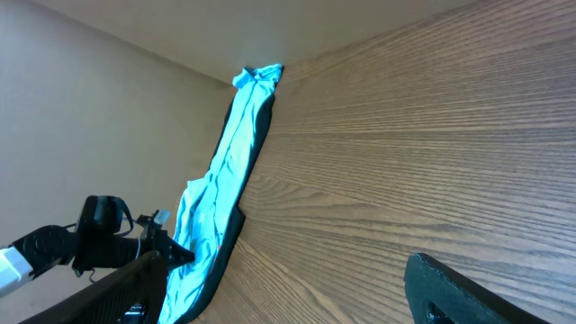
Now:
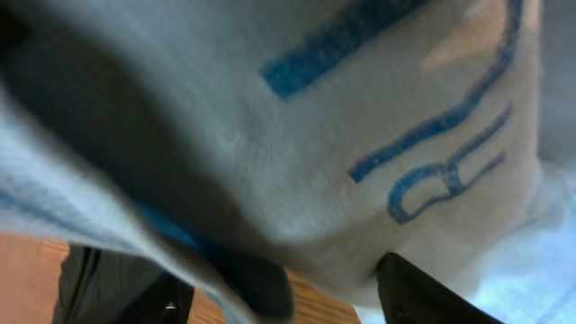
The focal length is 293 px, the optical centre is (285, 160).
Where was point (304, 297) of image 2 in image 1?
[283, 280]
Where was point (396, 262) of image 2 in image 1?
on the gripper
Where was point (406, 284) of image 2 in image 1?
on the gripper
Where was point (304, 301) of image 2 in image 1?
[283, 283]
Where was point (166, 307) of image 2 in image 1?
on the gripper
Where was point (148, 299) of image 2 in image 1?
on the gripper
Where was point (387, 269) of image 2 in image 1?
on the gripper
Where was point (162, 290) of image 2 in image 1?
on the gripper
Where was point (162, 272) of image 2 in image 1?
on the gripper
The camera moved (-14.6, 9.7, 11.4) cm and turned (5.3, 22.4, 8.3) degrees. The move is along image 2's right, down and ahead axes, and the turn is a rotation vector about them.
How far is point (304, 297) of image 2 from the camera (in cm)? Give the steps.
Match in image 1: (283, 280)
Lens distortion: small
With the camera's turn undone = (283, 280) rotated by (-5.3, -22.4, -8.3) degrees = (182, 331)
Shift in x = 182 − 304 = -122 px
Pixels from centre = 182 − 285 = -103 px
Depth = (focal length × move right − pixels from centre × move ahead) ÷ shift = (293 × (-14.6) − (-103) × 11.4) ÷ (-122) = (-4277.8 − (-1174.2)) ÷ (-122) = -3103.6 ÷ (-122) = 25.4 cm
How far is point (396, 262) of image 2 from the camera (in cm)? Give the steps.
Match in image 1: it moves with the camera, so can't triangulate
Depth ≈ 8.3 cm
